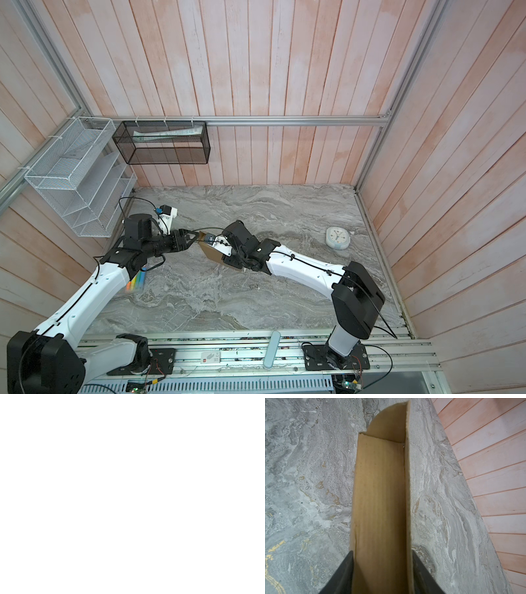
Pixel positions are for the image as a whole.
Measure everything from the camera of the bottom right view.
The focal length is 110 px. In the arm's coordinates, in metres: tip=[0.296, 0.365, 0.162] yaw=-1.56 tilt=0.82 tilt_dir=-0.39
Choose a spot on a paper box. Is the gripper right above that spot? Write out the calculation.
Paper box: pixel (380, 516)
Where the gripper would land: (379, 556)
Error right in the picture ≈ -0.003 m
Error up in the picture ≈ 0.030 m
Picture right, in the arm's axes = (cos(yaw), sin(yaw)) = (cos(-1.56), sin(-1.56)) = (0.011, -1.000)
Picture up, in the arm's axes = (-sin(yaw), cos(yaw)) = (1.000, 0.011)
Move = error right · picture right + error up · picture up = -0.003 · (0.011, -1.000) + 0.030 · (1.000, 0.011) = (0.030, 0.003) m
New position = tip + move = (0.296, 0.365) + (0.030, 0.003) = (0.326, 0.368) m
Distance to move = √(0.030² + 0.003²) = 0.030 m
Lined up (within 0.02 m)? 0.030 ≥ 0.02, so no
